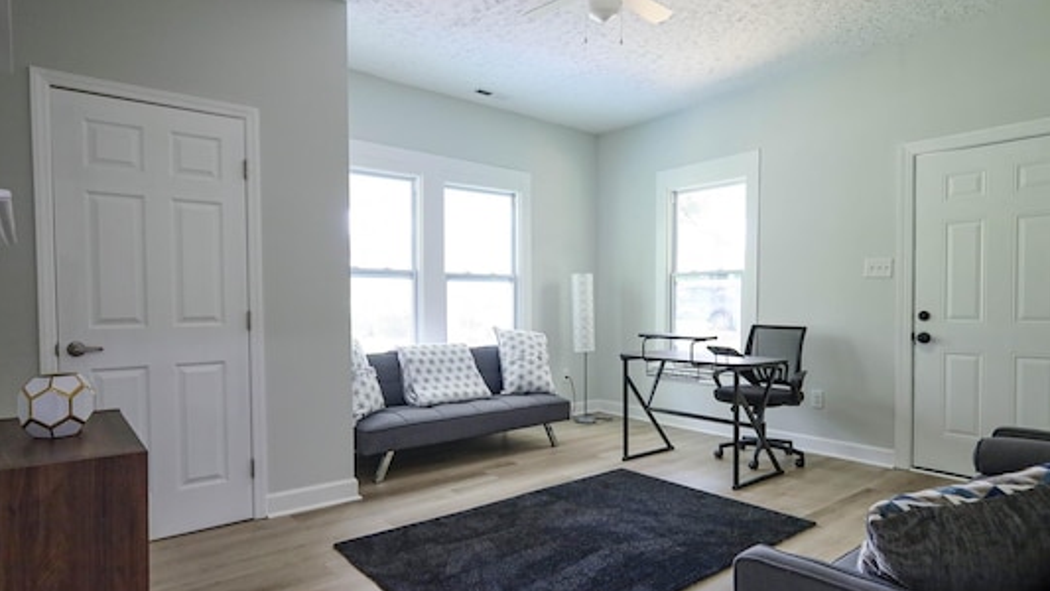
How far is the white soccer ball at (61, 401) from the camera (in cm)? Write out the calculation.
Opposite edges: (18, 405), (95, 405)
True span ≈ 18.9 cm
Span in the image = 95 - 18 = 77 px
Focal length ≈ 600 px
Depth = focal length * true span / span in the image = 600 * 18.9 / 77 = 147.3 cm
